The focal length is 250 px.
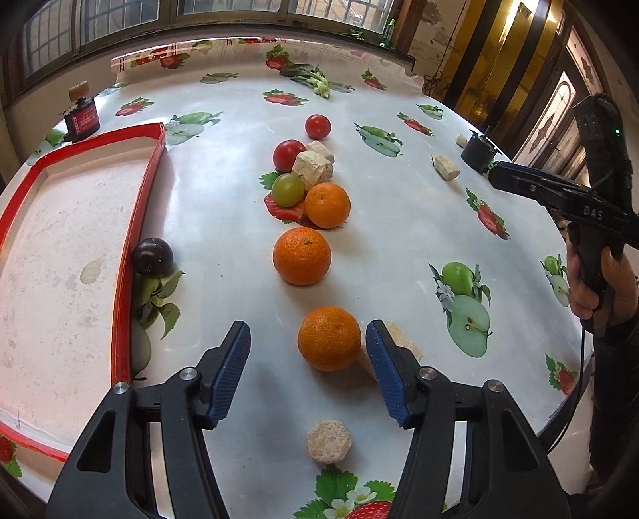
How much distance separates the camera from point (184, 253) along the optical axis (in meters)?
0.158

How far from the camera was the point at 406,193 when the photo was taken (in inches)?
9.80

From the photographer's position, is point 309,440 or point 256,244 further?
point 256,244

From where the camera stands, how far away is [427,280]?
0.187m

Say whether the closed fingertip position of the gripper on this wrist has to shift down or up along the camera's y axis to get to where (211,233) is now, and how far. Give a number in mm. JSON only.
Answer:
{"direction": "up", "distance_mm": 56}

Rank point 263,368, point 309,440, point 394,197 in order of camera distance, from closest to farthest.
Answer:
point 309,440, point 263,368, point 394,197

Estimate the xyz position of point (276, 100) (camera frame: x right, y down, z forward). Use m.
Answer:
(-0.050, -0.260, 0.334)

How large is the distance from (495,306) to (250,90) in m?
0.483

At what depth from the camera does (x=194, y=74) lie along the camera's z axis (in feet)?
1.302

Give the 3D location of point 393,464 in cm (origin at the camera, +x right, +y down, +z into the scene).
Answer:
(5.2, 12.2, 10.4)

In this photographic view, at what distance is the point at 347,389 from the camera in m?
0.129

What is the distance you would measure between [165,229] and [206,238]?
0.036 meters

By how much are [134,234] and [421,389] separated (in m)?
0.176

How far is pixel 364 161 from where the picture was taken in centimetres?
26.8

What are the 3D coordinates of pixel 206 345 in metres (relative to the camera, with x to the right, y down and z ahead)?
(-0.058, 0.048, 0.128)

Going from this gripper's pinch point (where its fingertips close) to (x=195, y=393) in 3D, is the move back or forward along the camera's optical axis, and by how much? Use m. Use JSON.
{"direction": "back", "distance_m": 0.064}

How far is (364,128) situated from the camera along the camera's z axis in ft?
1.074

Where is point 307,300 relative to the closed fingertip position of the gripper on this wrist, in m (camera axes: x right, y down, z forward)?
(0.001, -0.010, 0.026)

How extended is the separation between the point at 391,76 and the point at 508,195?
489 mm

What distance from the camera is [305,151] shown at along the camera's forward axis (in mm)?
201

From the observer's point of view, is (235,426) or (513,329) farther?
(513,329)

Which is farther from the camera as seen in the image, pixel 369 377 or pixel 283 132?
pixel 283 132

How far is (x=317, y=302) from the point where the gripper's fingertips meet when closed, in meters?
0.030

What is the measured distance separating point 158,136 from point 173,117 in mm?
89

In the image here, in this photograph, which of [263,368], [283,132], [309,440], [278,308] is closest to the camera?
[309,440]

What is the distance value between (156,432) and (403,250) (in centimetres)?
22.3

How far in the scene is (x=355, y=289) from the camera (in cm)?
16.9
